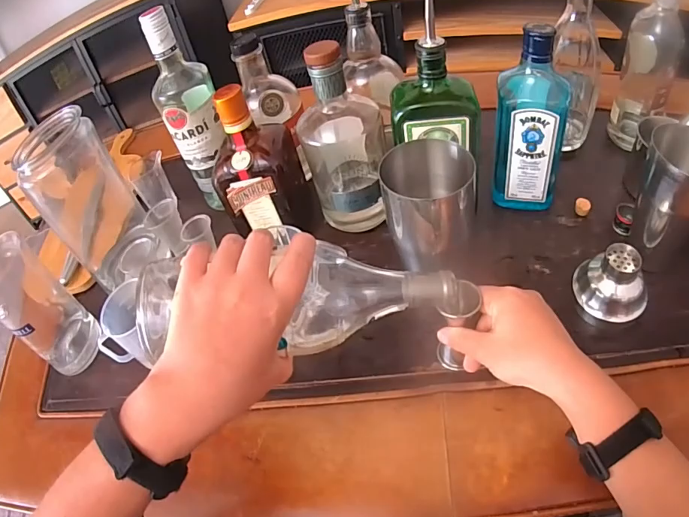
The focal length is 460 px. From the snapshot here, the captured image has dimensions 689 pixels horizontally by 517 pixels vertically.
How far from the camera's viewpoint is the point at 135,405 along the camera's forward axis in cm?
25.5

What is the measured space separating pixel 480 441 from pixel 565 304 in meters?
0.186

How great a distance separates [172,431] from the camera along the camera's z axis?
252 millimetres

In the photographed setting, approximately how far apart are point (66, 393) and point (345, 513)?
0.423 meters

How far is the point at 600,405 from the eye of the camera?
0.946 feet

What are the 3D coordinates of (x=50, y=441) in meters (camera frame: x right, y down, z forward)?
(-0.402, 0.209, 0.487)

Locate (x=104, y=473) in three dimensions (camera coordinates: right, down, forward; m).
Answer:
(-0.157, 0.121, 0.237)

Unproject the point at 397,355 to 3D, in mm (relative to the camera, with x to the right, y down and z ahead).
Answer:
(53, 98, 459)

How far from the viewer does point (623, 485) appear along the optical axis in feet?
0.858

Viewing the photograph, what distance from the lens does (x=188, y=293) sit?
28.6 centimetres

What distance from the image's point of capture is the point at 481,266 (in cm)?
51.2

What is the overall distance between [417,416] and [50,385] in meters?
0.513

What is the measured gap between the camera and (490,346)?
34.6 cm

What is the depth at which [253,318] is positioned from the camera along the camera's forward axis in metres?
0.285

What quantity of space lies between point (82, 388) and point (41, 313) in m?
0.116

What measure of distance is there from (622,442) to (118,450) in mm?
345

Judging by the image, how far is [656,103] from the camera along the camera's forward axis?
1.664 ft

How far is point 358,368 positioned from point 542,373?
197 mm
